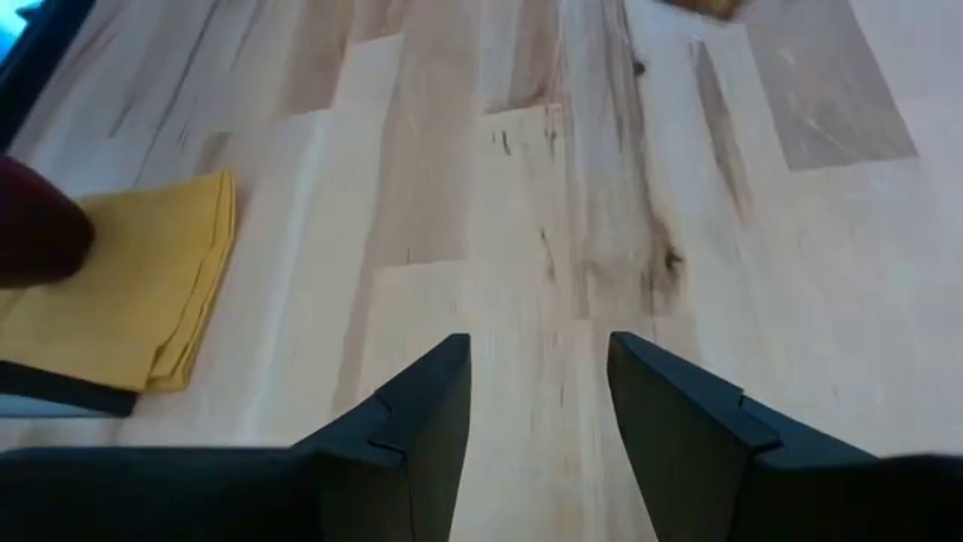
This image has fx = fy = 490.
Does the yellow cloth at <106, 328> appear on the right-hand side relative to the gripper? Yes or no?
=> no
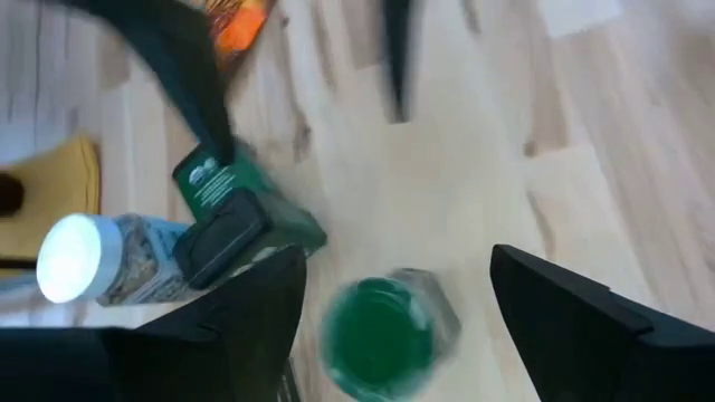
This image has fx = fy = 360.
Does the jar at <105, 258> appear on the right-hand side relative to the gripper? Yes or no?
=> no
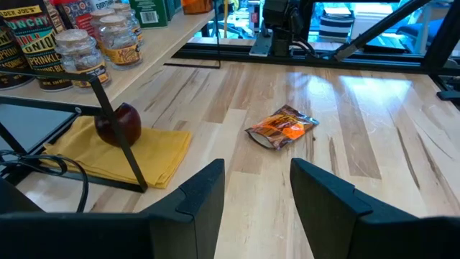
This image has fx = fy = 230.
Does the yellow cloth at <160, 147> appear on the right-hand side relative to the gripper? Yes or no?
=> no
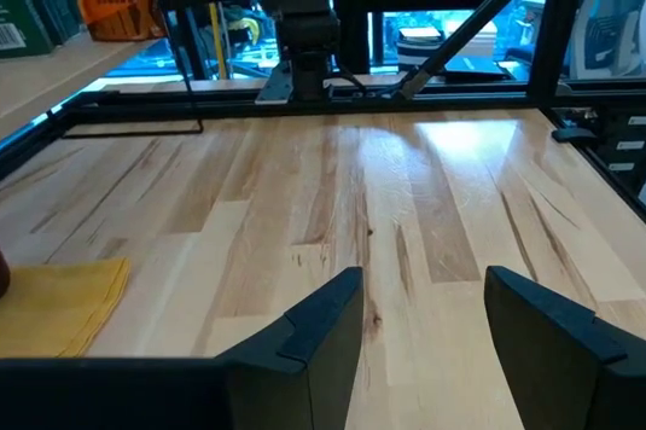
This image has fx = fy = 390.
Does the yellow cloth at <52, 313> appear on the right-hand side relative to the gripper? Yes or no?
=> no
